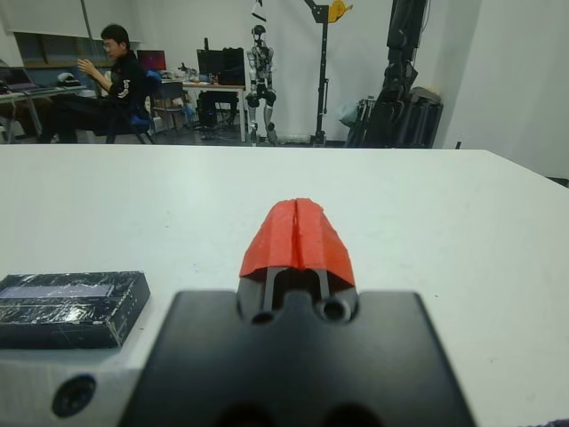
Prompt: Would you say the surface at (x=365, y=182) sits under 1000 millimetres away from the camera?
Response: Yes.

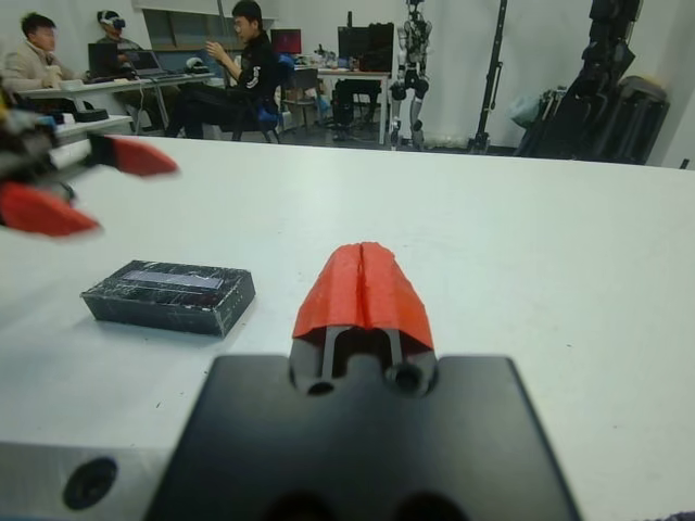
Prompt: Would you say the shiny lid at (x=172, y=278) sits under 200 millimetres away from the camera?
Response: No.

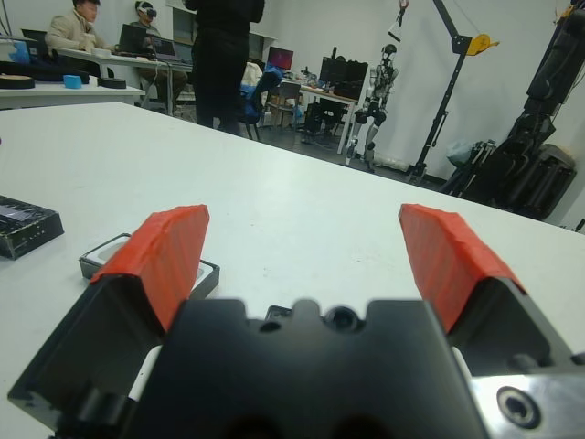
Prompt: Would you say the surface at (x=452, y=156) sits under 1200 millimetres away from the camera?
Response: No.

